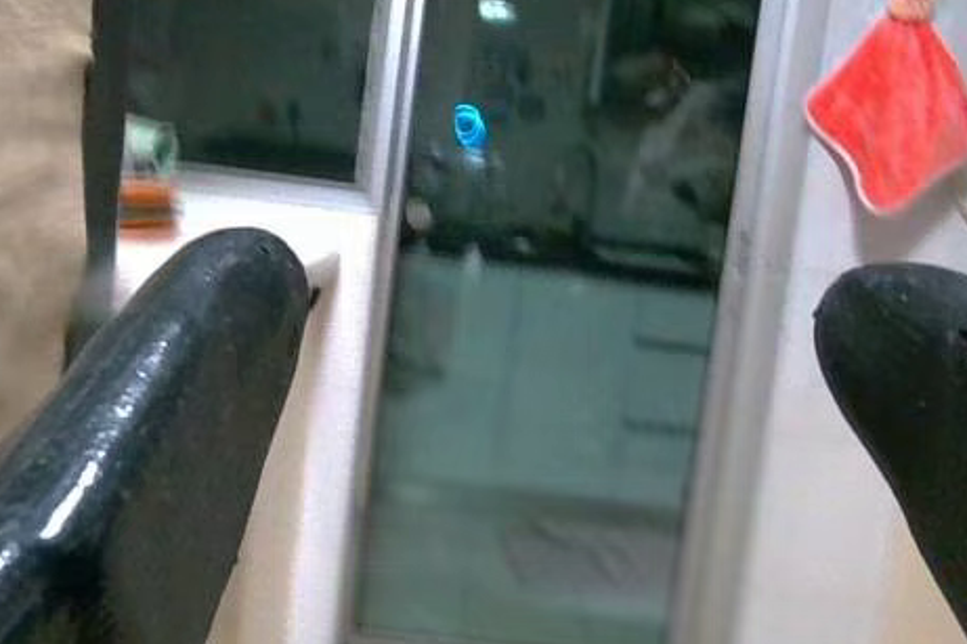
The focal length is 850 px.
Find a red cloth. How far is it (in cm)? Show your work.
Location: (894, 110)
Edge pixels: (855, 52), (940, 177)
Span in the image = sqrt((940 - 855)^2 + (177 - 52)^2) = 151 px
True span ≈ 19.4 cm
Depth = focal length * true span / span in the image = 850 * 19.4 / 151 = 109.2 cm
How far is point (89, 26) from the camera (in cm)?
58.8
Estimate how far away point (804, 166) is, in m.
1.158
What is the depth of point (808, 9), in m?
1.171
